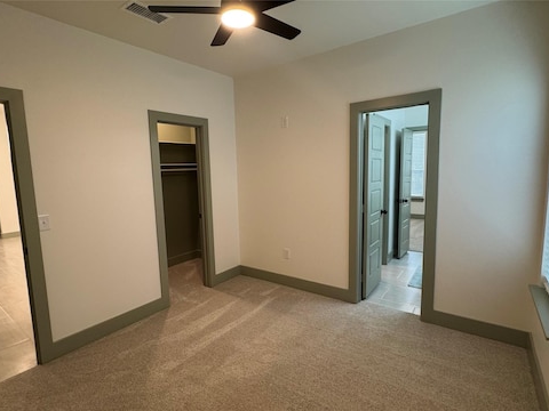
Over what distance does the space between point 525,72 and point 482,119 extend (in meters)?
0.40

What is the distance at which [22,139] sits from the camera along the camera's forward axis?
2180 mm

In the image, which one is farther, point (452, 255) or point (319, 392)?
point (452, 255)

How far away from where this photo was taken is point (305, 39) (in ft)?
9.57

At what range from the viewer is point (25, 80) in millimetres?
2204

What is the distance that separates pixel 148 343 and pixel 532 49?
387 centimetres

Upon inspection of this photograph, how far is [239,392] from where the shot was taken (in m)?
2.08

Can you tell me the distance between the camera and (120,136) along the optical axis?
2.83 m

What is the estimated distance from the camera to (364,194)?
3410mm

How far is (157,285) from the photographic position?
3246 millimetres

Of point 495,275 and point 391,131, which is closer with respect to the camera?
point 495,275

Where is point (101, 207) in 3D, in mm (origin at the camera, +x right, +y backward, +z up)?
(-1594, -2715, -16)

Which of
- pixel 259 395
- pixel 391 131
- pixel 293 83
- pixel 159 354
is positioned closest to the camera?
pixel 259 395

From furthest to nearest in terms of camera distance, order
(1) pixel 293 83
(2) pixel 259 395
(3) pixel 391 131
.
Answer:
1. (3) pixel 391 131
2. (1) pixel 293 83
3. (2) pixel 259 395

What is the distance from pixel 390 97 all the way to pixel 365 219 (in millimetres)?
1294

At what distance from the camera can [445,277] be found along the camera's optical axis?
2.89 metres

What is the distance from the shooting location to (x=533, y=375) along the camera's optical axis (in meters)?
2.25

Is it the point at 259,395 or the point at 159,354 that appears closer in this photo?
the point at 259,395

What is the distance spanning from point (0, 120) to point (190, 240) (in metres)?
5.76

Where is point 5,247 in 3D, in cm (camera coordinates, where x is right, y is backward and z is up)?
(-562, -607, -87)

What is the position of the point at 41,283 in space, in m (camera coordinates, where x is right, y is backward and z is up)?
(-1.86, -2.34, -0.63)

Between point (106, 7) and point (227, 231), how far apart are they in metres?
2.71

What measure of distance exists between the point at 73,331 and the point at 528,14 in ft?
14.5
